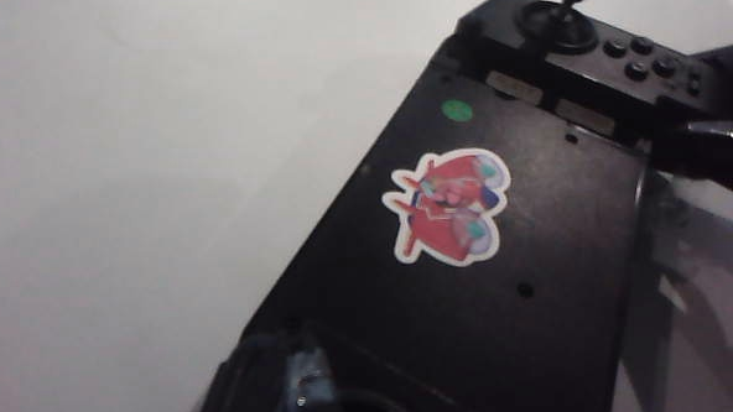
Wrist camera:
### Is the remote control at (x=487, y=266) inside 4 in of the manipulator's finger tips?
yes

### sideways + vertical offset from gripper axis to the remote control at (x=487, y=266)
right 1.8 in / down 0.9 in

